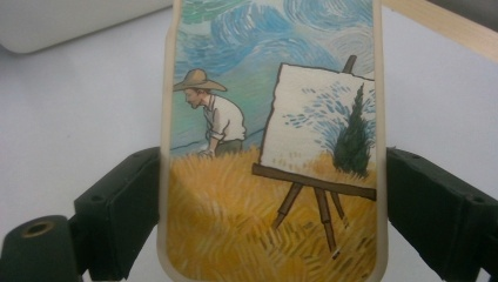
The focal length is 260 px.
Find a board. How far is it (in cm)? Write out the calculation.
Location: (271, 194)
Endpoints: (162, 141), (384, 141)
Apparent span = 384 − 162 = 222 px
Real span ≈ 6.9 cm
Depth = focal length × real span ÷ apparent span = 260 × 6.9 ÷ 222 = 8.1 cm
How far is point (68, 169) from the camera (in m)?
0.186
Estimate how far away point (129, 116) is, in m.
0.213
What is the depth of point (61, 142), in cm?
19.9
